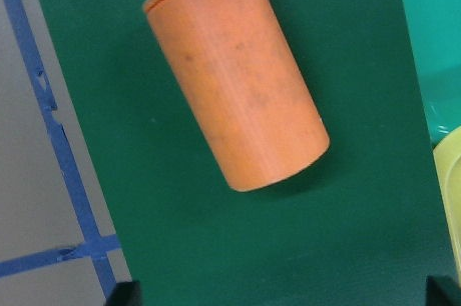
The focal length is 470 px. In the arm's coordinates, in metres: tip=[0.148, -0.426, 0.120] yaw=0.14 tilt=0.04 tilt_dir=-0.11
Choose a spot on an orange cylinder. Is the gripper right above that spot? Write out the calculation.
Orange cylinder: pixel (237, 73)
Spot straight below the gripper: (268, 231)
Gap right in the picture ~ -0.013 m
Gap up in the picture ~ 0.074 m
Picture right, in the arm's axes = (cos(yaw), sin(yaw)) = (cos(0.14), sin(0.14)) = (0.990, 0.140)
Picture up, in the arm's axes = (-sin(yaw), cos(yaw)) = (-0.140, 0.990)
Move = gap right * picture right + gap up * picture up = -0.013 * (0.990, 0.140) + 0.074 * (-0.140, 0.990) = (-0.023, 0.071) m
Goal = tip + move = (0.148, -0.426) + (-0.023, 0.071) = (0.125, -0.355) m
Distance to move = sqrt((-0.023)**2 + 0.071**2) = 0.075 m
Lined up (within 0.02 m)? 0.075 >= 0.02, so no
